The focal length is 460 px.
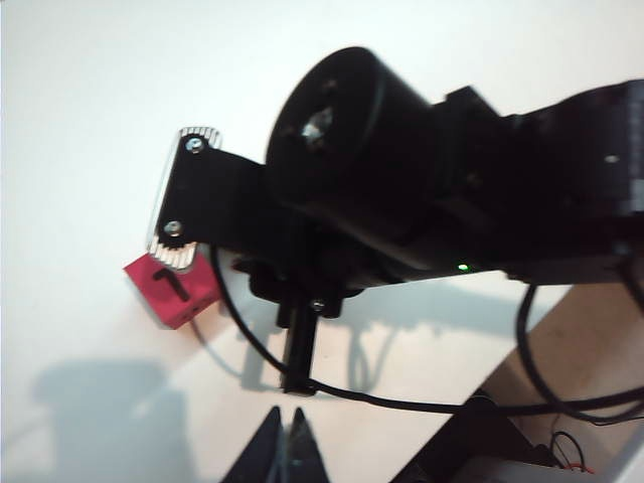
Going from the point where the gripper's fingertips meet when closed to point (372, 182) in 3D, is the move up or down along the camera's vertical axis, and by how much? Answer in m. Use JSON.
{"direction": "up", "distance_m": 0.057}

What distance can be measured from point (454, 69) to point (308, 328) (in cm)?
34.8

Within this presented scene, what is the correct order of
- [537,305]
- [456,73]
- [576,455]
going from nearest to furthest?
1. [537,305]
2. [456,73]
3. [576,455]

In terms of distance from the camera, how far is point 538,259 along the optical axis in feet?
0.524

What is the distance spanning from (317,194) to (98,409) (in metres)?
0.303

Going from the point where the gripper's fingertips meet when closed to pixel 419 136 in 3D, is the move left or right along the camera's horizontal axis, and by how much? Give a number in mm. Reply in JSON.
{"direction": "right", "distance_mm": 37}

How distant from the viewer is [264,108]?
1.441 ft

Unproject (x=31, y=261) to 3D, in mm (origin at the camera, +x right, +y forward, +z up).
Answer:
(-244, 375, -15)

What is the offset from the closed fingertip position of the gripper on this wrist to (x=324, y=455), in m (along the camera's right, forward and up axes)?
(0.004, 0.269, -0.131)

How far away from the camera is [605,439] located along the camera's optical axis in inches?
44.46

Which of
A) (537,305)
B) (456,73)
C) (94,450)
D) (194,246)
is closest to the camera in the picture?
(194,246)

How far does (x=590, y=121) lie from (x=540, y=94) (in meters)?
0.378

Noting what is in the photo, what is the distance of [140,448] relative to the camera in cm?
34.9

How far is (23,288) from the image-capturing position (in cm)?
36.8

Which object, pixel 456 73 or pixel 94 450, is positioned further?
pixel 456 73

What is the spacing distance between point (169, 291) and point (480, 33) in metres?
0.417

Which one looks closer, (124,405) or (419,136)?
(419,136)

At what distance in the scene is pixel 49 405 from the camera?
0.349m

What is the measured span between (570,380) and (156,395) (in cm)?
112.8

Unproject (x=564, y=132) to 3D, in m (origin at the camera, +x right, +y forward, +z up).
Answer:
(0.081, 0.160, 0.038)

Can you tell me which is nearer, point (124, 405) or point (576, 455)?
point (124, 405)

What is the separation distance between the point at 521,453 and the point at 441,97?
84.0cm

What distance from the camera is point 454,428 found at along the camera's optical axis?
98.1 centimetres

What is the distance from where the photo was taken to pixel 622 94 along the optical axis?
0.149 meters

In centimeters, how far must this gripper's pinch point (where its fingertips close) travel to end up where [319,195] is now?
7.7

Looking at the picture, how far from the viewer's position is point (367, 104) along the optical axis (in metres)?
0.145

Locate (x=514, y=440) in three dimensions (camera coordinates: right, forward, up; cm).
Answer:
(39.5, 98.5, -42.4)
